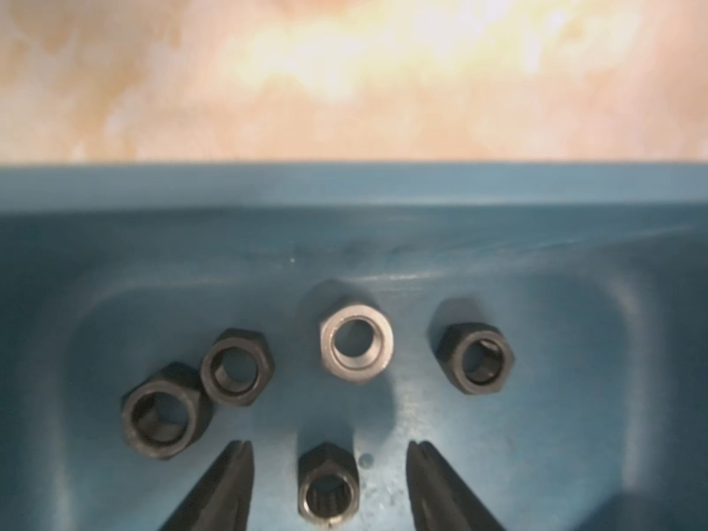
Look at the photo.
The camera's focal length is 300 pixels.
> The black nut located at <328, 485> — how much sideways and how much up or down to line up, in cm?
right 0.2 cm, down 1.8 cm
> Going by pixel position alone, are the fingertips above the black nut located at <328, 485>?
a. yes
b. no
a
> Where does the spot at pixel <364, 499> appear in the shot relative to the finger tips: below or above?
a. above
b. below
b
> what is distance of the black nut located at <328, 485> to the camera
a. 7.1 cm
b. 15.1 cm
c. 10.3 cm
c
